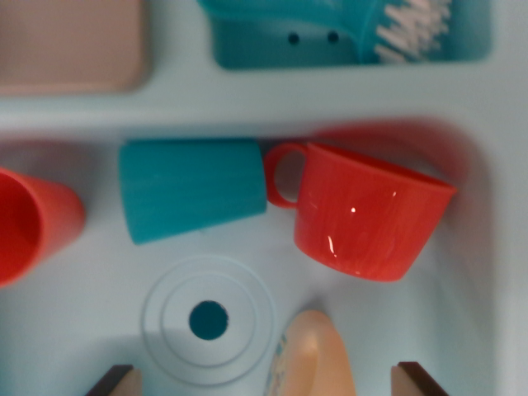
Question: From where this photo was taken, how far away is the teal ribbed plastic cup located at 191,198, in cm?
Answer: Roughly 19.0 centimetres from the viewpoint.

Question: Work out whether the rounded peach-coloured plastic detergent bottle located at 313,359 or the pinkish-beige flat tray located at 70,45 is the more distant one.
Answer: That's the rounded peach-coloured plastic detergent bottle.

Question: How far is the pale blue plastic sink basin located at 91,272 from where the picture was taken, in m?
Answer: It's 0.223 metres away.

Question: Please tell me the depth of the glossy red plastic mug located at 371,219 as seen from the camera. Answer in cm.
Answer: 17.7 centimetres, roughly.

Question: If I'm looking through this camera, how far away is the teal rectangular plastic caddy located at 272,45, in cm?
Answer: 20.0 centimetres.

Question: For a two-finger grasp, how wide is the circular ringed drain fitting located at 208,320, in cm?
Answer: Looks like 5.8 centimetres.

